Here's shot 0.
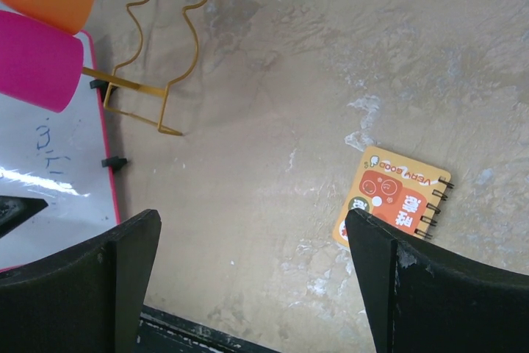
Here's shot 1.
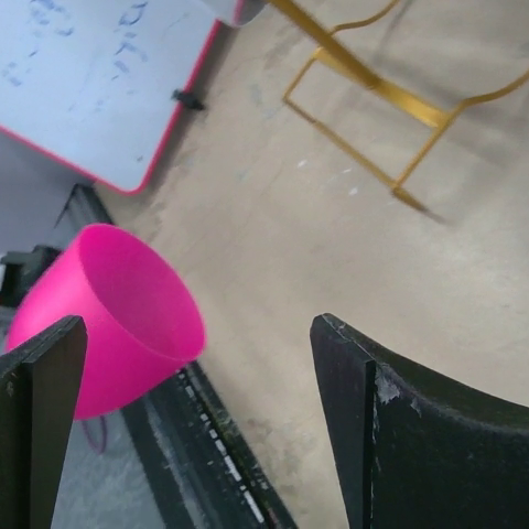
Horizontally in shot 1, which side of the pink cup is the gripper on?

right

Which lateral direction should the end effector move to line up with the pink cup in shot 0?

left

